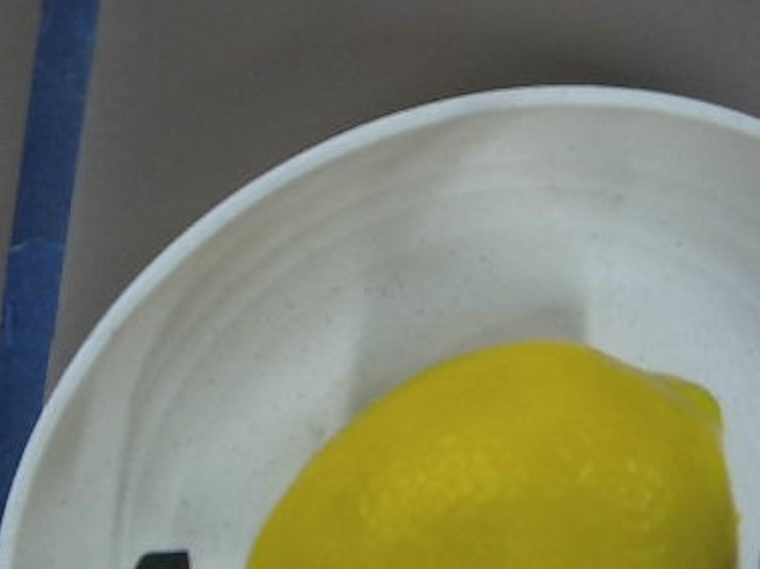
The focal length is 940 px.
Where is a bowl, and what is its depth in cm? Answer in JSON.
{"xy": [680, 236], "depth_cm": 18.2}
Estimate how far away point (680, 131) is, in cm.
16.3
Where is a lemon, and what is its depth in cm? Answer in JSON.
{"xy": [509, 541], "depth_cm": 15.4}
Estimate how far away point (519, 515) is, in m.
0.154
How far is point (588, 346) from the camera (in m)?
0.188
